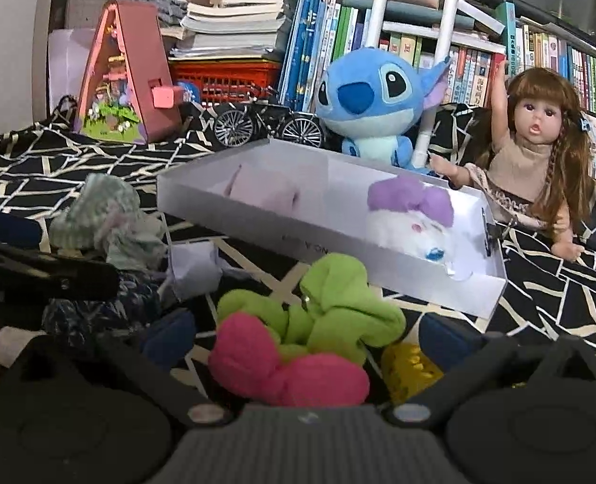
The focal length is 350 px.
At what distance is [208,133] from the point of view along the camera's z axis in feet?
1.873

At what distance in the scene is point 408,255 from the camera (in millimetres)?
227

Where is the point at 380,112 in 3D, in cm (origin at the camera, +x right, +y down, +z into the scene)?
(9.9, -15.7, 40.0)

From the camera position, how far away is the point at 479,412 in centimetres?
5.2

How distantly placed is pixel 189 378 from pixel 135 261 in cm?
9.2

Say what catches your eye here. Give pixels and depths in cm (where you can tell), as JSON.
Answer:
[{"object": "white box", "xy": [328, 248]}, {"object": "purple bow", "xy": [435, 203], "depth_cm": 28.1}, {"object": "green scrunchie", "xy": [319, 309], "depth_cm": 16.5}]

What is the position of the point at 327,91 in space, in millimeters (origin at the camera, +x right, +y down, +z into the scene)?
(36, -191, 421)

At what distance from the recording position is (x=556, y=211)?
1.153 feet

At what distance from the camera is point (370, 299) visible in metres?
0.155

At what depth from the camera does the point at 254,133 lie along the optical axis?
1.788 ft

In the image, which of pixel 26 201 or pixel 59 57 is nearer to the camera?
pixel 26 201

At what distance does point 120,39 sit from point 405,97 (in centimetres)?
43.4

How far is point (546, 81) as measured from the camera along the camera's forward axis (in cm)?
32.0

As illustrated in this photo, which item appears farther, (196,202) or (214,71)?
(214,71)

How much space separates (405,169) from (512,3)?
0.353 metres

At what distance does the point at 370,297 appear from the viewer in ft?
0.511

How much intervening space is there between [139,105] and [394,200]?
1.377 ft
